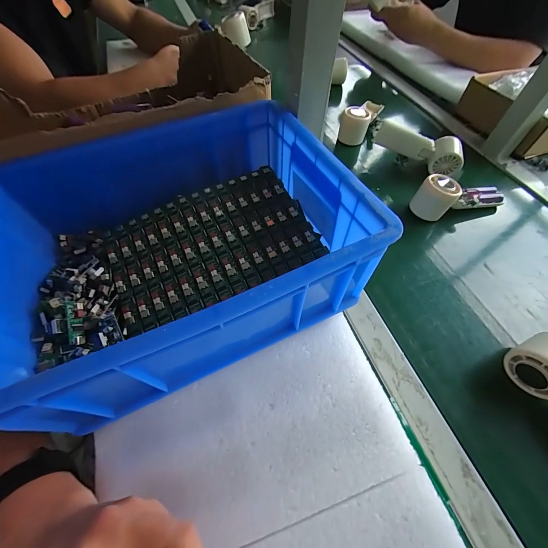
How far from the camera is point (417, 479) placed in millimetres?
227

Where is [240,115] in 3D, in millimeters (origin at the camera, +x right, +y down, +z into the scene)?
(-42, -199, 335)

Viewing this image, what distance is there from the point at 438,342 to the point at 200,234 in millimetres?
320

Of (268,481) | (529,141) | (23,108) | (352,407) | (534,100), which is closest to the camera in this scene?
(268,481)

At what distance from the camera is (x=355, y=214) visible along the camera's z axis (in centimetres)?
25.7

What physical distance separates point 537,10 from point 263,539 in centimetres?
151.0

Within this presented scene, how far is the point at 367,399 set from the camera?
10.33 inches

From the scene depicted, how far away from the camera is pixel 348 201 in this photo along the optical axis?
0.258 meters

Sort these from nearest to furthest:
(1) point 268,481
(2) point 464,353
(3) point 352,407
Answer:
(1) point 268,481 < (3) point 352,407 < (2) point 464,353

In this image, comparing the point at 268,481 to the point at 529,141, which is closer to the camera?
the point at 268,481

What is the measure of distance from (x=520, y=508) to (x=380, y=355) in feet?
0.571

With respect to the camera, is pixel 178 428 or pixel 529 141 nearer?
pixel 178 428

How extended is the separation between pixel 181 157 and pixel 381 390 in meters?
0.355

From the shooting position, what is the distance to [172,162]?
0.339 meters

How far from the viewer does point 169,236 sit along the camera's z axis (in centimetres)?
30.3

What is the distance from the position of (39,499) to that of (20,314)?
0.151 meters

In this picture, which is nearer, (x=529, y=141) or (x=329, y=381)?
(x=329, y=381)

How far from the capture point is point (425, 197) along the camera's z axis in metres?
0.430

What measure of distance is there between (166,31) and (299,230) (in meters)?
0.863

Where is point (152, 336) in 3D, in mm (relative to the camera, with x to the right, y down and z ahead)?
(-78, 40, 171)

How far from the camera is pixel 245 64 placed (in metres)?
0.473

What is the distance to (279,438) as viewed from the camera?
0.245 metres

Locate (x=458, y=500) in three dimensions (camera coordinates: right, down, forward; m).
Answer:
(0.171, 0.210, 0.248)
